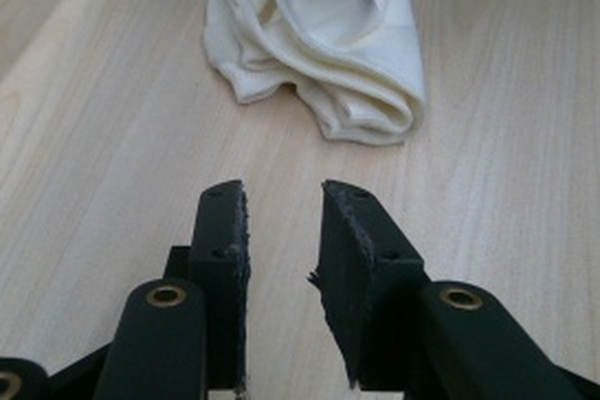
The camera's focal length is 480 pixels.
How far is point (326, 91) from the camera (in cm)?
18.2
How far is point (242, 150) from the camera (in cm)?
18.3
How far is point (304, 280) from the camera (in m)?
0.16
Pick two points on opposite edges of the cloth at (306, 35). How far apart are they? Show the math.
Actual size ≈ 8.5 cm
Opposite edges: (205, 35), (416, 35)
Size in the image = 416 − 205 = 211 px
